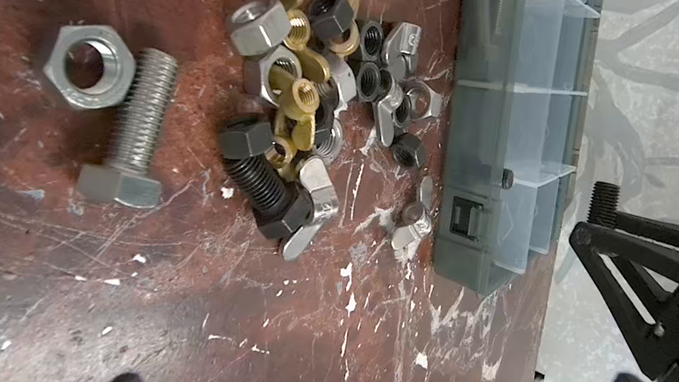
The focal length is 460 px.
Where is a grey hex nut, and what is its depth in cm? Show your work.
Pixel: (258, 21)
Opposite edges: (233, 43), (285, 9)
Size in the image = √((285 − 233)² + (43 − 9)²) = 62 px
Real size ≈ 2.4 cm
Distance = focal length × real size ÷ size in the image = 460 × 2.4 ÷ 62 = 17.8 cm
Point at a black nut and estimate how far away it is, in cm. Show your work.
Pixel: (244, 132)
Opposite edges: (218, 141), (272, 131)
Size in the image = √((272 − 218)² + (141 − 131)²) = 55 px
Real size ≈ 2.1 cm
Distance = focal length × real size ÷ size in the image = 460 × 2.1 ÷ 55 = 17.6 cm
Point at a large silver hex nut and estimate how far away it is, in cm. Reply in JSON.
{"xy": [104, 95], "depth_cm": 14.5}
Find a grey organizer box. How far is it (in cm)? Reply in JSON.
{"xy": [489, 205], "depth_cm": 33.3}
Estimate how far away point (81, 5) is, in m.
0.147
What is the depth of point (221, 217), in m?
0.202
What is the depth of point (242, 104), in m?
0.202
